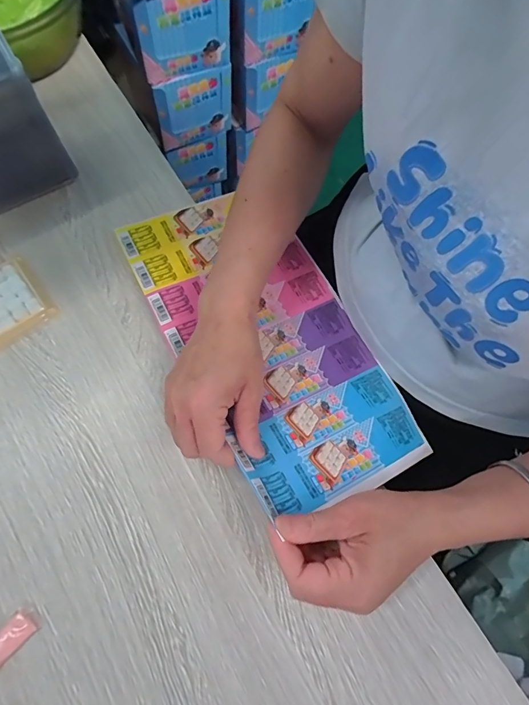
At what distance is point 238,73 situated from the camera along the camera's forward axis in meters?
0.698

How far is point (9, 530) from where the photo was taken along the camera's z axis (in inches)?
12.99

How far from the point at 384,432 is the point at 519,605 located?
77.4cm

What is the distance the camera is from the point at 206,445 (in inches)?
11.79

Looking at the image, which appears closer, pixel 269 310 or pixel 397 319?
pixel 397 319

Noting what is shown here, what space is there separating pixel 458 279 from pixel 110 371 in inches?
11.81

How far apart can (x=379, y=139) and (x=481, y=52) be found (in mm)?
68

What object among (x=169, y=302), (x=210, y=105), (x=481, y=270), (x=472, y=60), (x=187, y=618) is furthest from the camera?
(x=210, y=105)

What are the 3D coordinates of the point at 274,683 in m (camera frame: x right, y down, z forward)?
(0.007, 0.248, 0.305)

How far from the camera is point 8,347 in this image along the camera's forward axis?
37.7 centimetres

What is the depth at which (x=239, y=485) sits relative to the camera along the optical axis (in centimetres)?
34.6

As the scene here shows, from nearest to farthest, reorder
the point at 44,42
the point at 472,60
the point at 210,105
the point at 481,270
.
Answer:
the point at 472,60 < the point at 481,270 < the point at 44,42 < the point at 210,105

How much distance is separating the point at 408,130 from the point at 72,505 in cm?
37.0

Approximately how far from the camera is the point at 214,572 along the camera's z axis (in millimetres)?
323

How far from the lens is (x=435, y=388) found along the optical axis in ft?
1.184

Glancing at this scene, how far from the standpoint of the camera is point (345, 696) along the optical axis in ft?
0.989

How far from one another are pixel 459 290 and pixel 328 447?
163 millimetres

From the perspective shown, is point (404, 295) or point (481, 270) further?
point (404, 295)

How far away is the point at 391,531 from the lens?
27.0cm

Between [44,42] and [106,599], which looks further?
[44,42]

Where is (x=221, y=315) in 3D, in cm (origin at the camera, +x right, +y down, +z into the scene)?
(-3.4, -2.9, 31.5)

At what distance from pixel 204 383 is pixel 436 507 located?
0.185 meters

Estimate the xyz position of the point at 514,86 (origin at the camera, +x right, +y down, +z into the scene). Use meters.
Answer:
(0.120, -0.128, 0.190)
